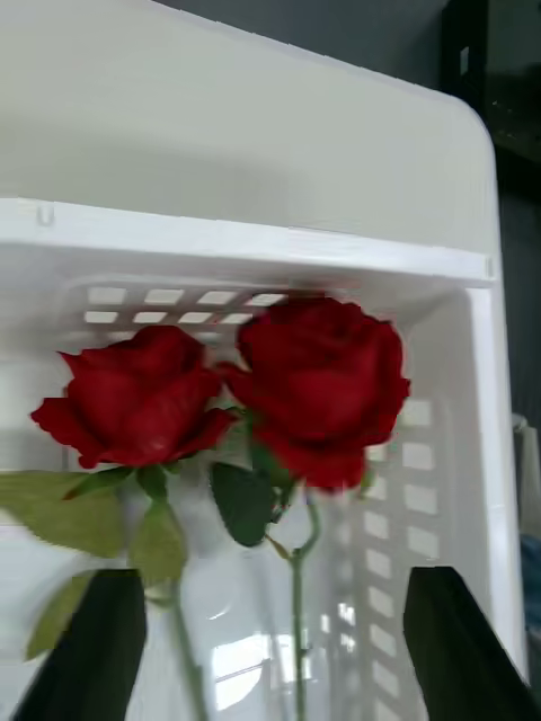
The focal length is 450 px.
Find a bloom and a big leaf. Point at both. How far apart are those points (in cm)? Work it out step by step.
Bloom: pixel (157, 394), depth ≈ 19.8 cm
Big leaf: pixel (40, 501), depth ≈ 21.5 cm
Offset in the image plane ≈ 8.2 cm
Depth offset = 21.5 - 19.8 = 1.7 cm
Straight-line distance = sqrt(offset in the image plane^2 + depth offset^2) = sqrt(8.2^2 + 1.7^2) = 8.4 cm
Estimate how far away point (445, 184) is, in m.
0.381
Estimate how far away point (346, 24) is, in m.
1.343
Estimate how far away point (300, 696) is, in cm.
28.4
